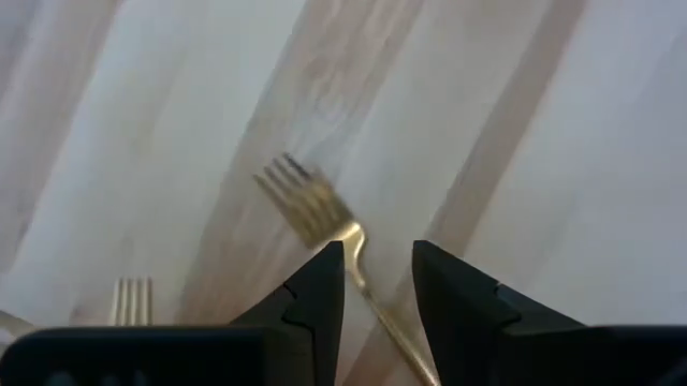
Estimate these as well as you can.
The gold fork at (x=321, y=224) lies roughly 4.7 centimetres from the fingertips.
